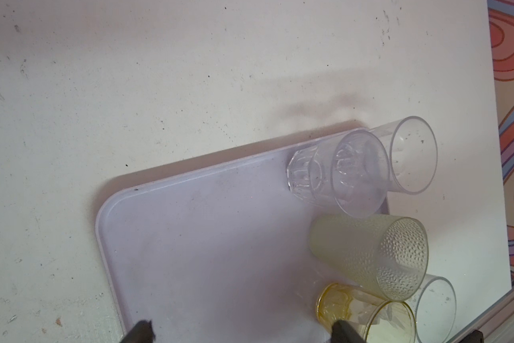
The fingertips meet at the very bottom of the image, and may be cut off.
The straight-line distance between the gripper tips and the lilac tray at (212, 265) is 212 mm.
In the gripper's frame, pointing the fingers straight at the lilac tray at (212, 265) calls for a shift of 31 mm left and 122 mm down.
